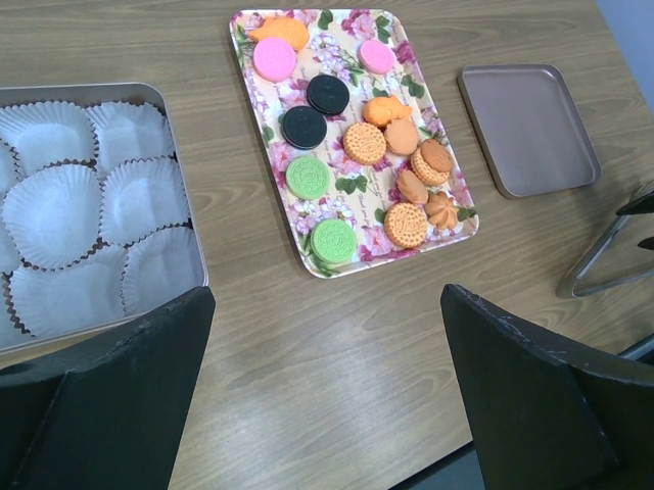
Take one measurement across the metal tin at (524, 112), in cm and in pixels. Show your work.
Real size: about 18.7 cm
Edge pixels: (507, 65), (553, 190)
Size in pixels = sqrt((553 - 507)^2 + (190 - 65)^2) = 133 px
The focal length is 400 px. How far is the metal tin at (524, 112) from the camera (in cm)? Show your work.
Depth = focal length * real size / size in pixels = 400 * 18.7 / 133 = 56.2 cm
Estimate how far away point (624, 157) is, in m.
0.592
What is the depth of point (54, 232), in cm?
29.2
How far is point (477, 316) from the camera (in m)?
0.114
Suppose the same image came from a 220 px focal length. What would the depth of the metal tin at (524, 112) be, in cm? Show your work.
Depth = focal length * real size / size in pixels = 220 * 18.7 / 133 = 30.9 cm
